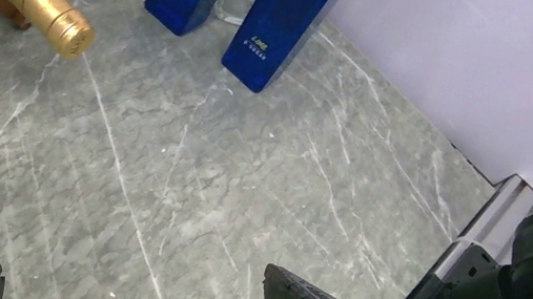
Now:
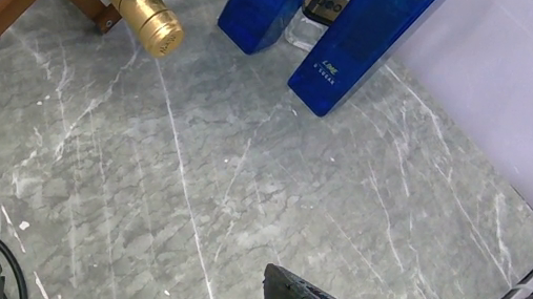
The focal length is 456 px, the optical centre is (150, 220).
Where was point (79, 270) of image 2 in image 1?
[19, 284]
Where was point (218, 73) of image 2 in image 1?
[148, 60]
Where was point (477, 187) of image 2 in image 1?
[415, 146]
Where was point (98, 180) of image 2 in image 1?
[31, 188]
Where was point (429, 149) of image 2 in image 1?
[367, 113]
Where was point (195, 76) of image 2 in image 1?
[124, 65]
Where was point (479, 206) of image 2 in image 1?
[418, 164]
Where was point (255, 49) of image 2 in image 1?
[186, 30]
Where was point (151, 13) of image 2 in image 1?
[56, 14]
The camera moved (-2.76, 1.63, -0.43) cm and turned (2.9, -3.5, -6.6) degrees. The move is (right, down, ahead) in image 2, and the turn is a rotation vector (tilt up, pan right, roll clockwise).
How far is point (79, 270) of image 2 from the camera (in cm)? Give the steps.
Match in image 1: (19, 284)
Lens distortion: small
Without the rotation = (19, 284) rotated by (-2.9, 3.5, 6.6) degrees = (40, 293)
Parallax in x = 40 − 79 = -39 px
Pixels from centre = 40 − 150 = -110 px
Depth = (focal length × move right − pixels from centre × move ahead) ÷ parallax = (456 × (-2.76) − (-110) × (-0.43)) ÷ (-39) = (-1258.56 − 47.3) ÷ (-39) = -1305.86 ÷ (-39) = 33.5 cm
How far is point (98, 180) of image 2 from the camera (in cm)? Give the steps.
Match in image 1: (31, 188)
Lens distortion: small
Without the rotation = (31, 188) rotated by (-2.9, 3.5, 6.6) degrees = (64, 200)
Parallax in x = 64 − 98 = -34 px
Pixels from centre = 64 − 150 = -86 px
Depth = (focal length × move right − pixels from centre × move ahead) ÷ parallax = (456 × (-2.76) − (-86) × (-0.43)) ÷ (-34) = (-1258.56 − 36.98) ÷ (-34) = -1295.54 ÷ (-34) = 38.1 cm
